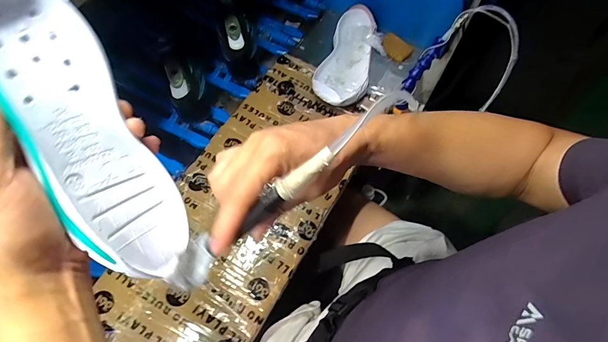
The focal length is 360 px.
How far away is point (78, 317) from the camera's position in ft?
0.804

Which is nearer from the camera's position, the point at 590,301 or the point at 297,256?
the point at 590,301

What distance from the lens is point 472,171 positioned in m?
0.358

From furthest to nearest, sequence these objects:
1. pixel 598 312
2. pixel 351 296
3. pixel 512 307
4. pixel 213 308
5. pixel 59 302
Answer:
pixel 213 308, pixel 351 296, pixel 59 302, pixel 512 307, pixel 598 312

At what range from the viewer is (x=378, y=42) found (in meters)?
0.715

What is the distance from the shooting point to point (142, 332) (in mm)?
485

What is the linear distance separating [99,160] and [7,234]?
0.078m

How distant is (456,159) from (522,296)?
0.166 m

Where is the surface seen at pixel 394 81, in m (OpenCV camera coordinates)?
(0.179, -0.176, 0.721)

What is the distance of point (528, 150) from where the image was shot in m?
0.357

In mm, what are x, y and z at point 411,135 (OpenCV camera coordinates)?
(99, -32, 331)

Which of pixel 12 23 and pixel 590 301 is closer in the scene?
pixel 590 301

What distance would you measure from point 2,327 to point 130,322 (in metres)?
0.298

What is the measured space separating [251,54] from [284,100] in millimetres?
123

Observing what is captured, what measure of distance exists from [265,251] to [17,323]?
13.81 inches

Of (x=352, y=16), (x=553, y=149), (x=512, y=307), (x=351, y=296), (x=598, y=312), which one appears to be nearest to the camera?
(x=598, y=312)

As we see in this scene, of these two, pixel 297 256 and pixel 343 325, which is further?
pixel 297 256

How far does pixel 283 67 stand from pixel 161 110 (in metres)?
0.288

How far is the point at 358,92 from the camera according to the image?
66.7 centimetres

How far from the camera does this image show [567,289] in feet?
0.655

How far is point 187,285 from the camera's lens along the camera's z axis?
294 mm

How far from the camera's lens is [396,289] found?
35.5 centimetres

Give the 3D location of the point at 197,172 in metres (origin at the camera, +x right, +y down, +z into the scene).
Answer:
(-0.179, 0.004, 0.606)
